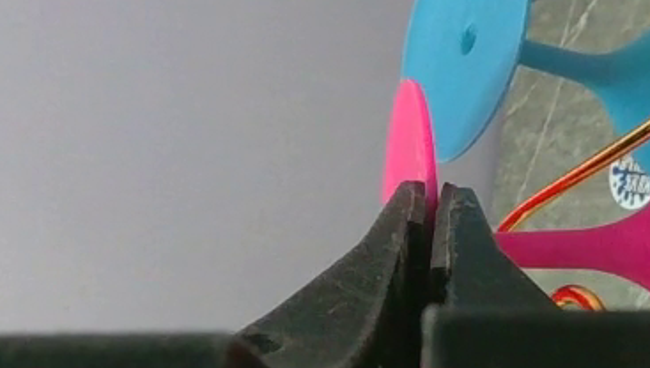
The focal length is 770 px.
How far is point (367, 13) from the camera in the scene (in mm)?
853

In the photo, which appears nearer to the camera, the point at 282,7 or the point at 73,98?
the point at 73,98

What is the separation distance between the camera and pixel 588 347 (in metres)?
0.03

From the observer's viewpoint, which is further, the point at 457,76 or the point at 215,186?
the point at 215,186

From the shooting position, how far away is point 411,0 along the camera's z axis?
2.851 feet

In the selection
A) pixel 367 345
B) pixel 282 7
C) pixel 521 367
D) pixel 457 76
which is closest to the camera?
pixel 521 367

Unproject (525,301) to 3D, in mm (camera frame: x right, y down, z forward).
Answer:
(23, 13, 86)

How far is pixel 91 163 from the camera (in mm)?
776

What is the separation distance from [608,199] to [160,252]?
43.2 centimetres

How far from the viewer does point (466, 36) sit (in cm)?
21.8

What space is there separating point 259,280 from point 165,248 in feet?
0.32

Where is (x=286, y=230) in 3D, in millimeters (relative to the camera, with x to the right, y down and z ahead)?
(-36, 47, 830)

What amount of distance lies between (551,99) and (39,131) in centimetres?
49.7

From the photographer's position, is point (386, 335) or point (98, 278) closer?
point (386, 335)

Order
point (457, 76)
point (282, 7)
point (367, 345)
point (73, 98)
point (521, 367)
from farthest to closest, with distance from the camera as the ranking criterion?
1. point (282, 7)
2. point (73, 98)
3. point (457, 76)
4. point (367, 345)
5. point (521, 367)

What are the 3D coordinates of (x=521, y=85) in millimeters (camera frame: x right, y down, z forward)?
(223, -111, 847)

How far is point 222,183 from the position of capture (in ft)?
2.66

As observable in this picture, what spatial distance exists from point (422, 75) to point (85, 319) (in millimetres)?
614

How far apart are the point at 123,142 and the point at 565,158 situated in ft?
1.41

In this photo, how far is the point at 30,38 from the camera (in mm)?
761

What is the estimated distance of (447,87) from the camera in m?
0.22

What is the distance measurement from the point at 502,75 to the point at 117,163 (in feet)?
2.09

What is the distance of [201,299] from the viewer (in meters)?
0.81
